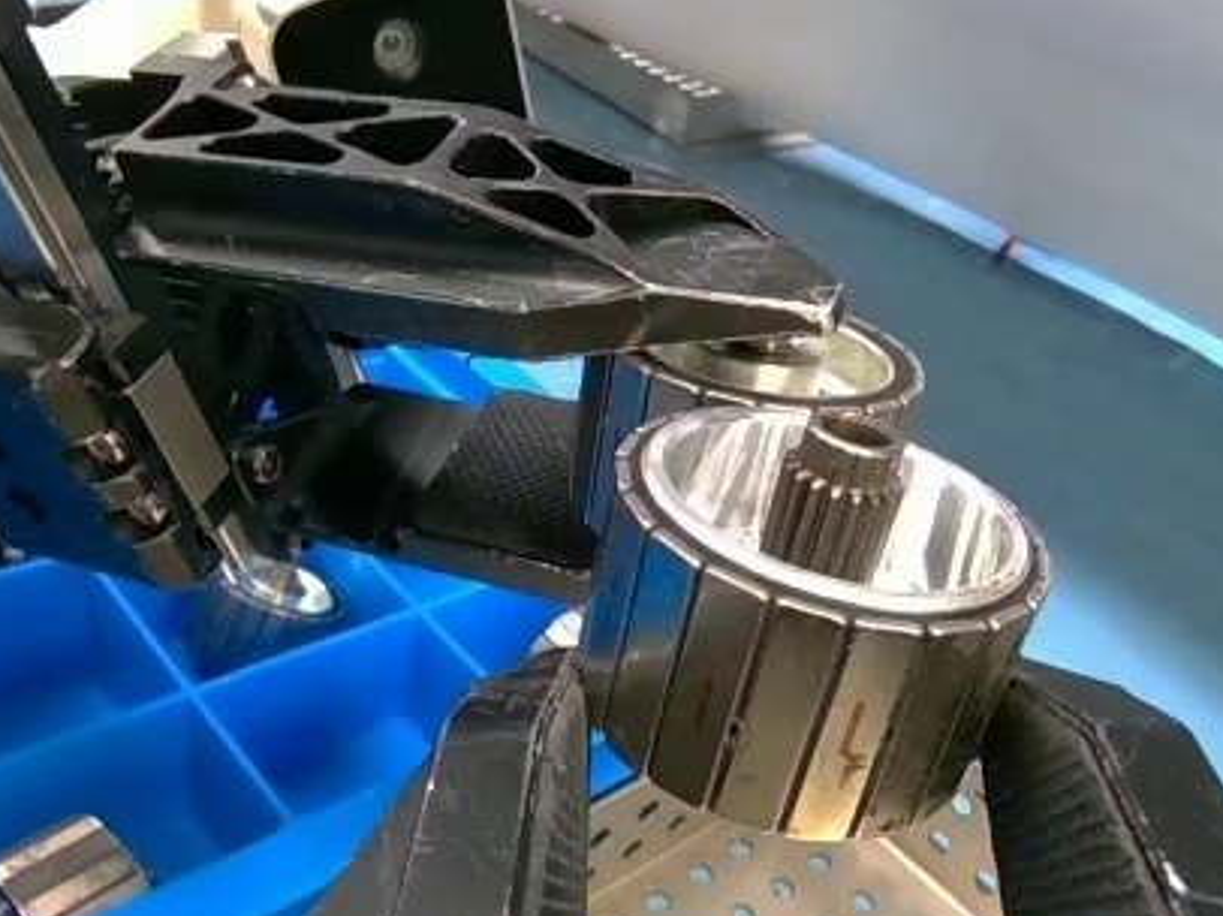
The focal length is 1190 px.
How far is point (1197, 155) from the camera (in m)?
0.54
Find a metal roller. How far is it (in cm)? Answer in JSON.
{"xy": [799, 700], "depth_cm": 8.4}
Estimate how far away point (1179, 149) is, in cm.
54.9
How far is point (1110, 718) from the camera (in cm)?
8.1
